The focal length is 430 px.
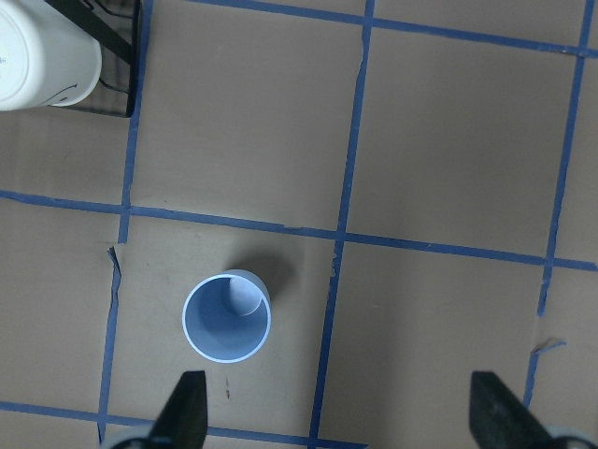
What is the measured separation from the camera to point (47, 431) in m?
0.49

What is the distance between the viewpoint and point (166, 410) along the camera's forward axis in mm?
119

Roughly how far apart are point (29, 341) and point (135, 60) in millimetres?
332

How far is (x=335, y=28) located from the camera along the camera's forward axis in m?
0.47

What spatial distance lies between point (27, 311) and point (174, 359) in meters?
0.17

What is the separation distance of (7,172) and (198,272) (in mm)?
235

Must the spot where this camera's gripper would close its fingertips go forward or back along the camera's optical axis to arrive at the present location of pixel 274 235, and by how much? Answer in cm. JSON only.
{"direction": "forward", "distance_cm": 32.4}

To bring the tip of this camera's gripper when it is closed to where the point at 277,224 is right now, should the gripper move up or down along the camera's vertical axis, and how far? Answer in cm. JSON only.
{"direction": "up", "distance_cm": 5.9}

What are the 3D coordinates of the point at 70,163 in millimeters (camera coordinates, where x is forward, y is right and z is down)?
(475, -253, -69)

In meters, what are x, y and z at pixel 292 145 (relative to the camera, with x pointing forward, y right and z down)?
(0.480, -0.009, -0.089)

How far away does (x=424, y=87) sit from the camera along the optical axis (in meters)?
0.48

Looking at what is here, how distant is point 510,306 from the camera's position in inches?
19.46

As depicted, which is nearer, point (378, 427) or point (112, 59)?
point (112, 59)

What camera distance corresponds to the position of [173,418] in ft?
0.38

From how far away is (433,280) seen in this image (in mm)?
491

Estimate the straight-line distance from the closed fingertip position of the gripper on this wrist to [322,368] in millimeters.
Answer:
348

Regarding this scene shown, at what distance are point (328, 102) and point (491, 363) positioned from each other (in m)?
0.35

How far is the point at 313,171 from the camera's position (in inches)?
18.98

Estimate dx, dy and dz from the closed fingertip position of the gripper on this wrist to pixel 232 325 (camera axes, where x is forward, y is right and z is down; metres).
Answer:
(0.302, -0.086, 0.049)

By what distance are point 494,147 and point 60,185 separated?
483 millimetres

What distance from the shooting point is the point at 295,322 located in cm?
49.0

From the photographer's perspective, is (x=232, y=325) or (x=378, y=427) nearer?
(x=232, y=325)

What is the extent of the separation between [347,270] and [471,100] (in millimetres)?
235

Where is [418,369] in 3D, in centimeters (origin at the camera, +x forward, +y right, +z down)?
(49.5, 13.3, 16.4)
